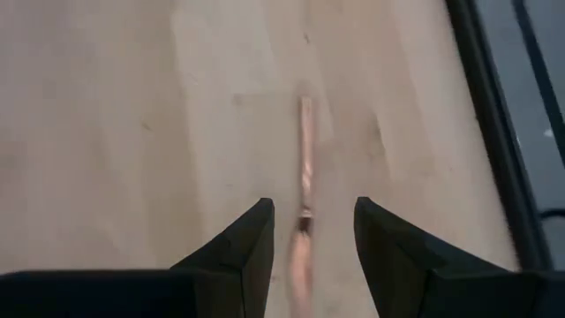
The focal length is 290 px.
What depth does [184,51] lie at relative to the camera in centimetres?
28.3

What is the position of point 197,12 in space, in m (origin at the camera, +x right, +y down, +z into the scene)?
(-0.089, -0.151, 0.291)

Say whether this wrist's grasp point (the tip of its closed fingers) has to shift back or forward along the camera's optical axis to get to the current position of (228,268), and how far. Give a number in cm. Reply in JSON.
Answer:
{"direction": "back", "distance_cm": 5.2}

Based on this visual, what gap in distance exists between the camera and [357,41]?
1.008ft

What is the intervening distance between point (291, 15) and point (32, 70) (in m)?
0.256

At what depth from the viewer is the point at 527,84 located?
31.0 cm

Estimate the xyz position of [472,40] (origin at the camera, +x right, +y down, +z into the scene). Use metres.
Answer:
(0.206, -0.131, 0.308)

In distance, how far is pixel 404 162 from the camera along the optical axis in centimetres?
29.2

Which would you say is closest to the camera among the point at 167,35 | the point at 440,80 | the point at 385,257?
the point at 385,257

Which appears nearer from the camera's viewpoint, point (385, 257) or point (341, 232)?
point (385, 257)

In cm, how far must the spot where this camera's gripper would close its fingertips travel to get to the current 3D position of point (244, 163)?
17.2

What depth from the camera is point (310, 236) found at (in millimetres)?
270

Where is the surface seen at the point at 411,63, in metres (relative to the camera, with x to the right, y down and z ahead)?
(0.140, -0.107, 0.311)

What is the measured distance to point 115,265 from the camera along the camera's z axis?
247mm

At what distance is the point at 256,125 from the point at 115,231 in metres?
0.159

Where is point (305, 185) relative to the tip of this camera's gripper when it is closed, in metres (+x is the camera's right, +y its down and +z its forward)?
(0.011, 0.005, 0.167)

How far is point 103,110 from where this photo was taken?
0.872 feet

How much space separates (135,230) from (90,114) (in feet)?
0.383

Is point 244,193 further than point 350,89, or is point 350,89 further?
point 350,89

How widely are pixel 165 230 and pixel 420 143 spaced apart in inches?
10.45

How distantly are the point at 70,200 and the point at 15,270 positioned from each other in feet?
0.224

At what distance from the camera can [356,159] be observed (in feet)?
0.940

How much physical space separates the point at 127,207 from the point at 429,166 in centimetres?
29.6

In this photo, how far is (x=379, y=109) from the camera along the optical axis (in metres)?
0.298

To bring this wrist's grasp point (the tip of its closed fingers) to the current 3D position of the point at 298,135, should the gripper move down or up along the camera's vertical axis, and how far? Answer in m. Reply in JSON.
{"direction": "up", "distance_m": 0.043}

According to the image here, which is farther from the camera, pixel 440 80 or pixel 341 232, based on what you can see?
pixel 440 80

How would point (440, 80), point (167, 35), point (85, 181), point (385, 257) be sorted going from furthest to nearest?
1. point (440, 80)
2. point (167, 35)
3. point (85, 181)
4. point (385, 257)
